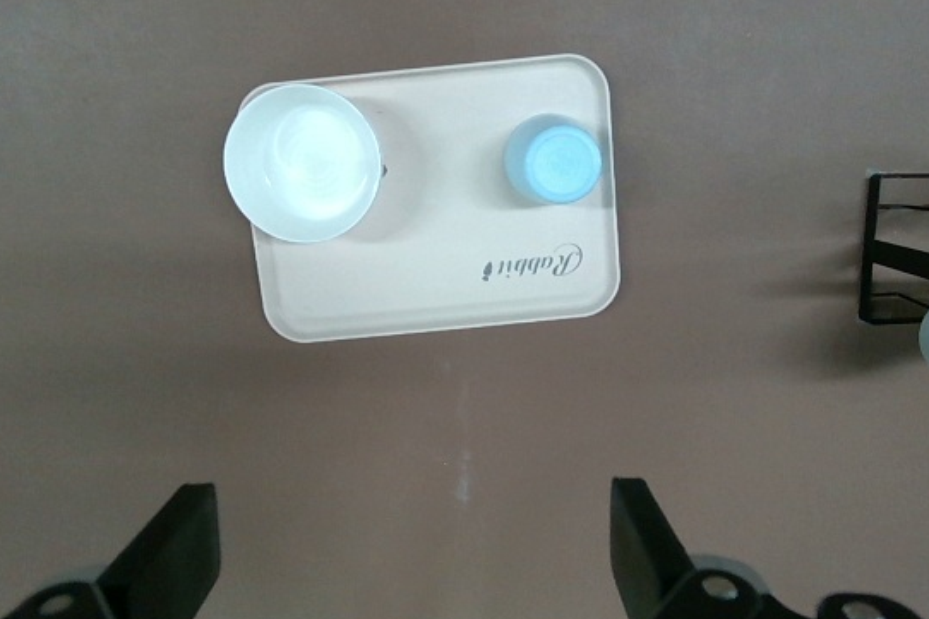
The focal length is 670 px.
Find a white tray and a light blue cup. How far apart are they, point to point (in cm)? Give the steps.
White tray: at (448, 223), depth ≈ 56.8 cm
Light blue cup: at (551, 156), depth ≈ 46.7 cm
Offset across the image ≈ 8.6 cm
Depth offset = 56.8 − 46.7 = 10.1 cm
Straight-line distance = √(offset across the image² + depth offset²) = √(8.6² + 10.1²) = 13.3 cm
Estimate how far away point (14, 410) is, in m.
0.596
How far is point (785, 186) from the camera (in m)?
0.565
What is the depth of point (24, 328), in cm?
58.3
